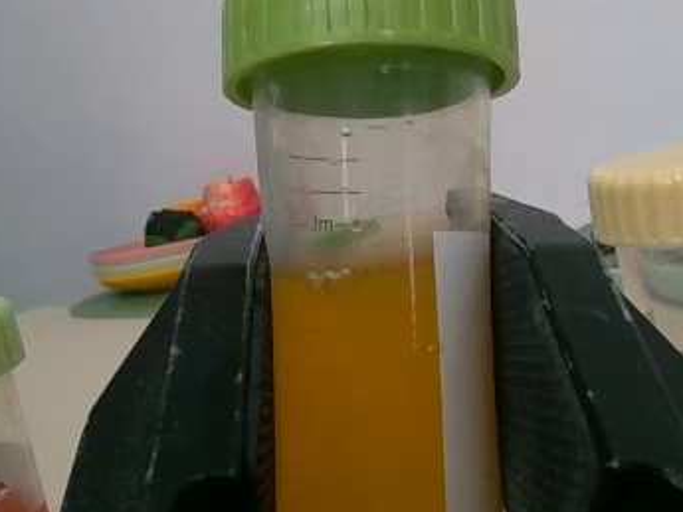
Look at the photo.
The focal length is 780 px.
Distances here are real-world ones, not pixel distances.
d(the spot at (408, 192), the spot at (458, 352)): 0.7in.
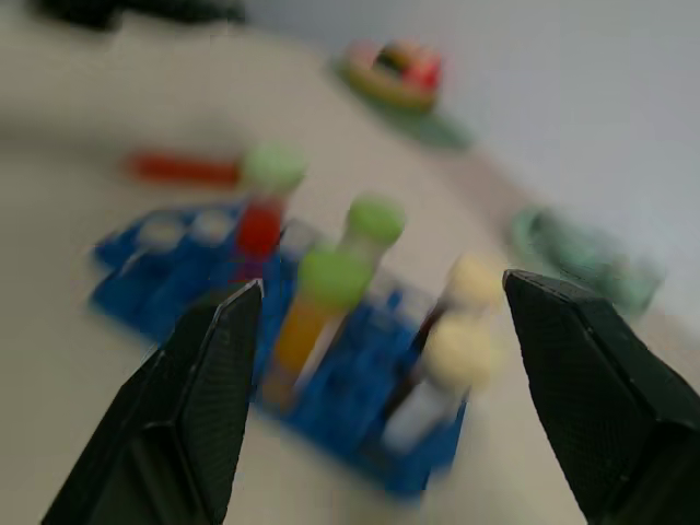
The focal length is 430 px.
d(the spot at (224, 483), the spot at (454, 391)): 5.3in.
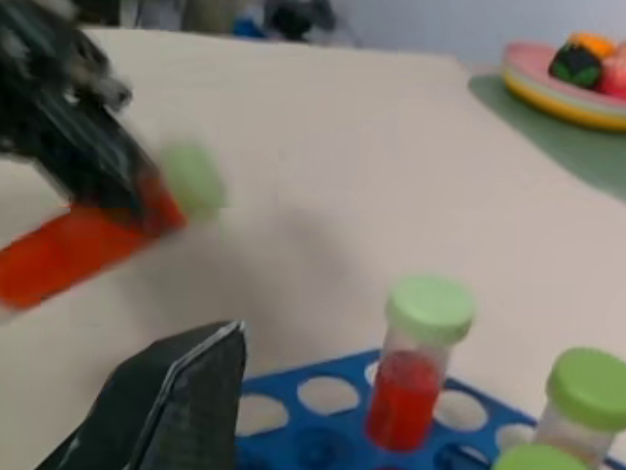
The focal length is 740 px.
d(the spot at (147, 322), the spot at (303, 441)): 5.7in.
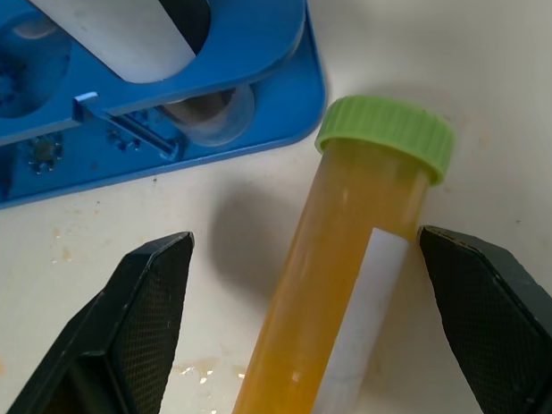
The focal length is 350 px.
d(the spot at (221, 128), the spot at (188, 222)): 1.4in.
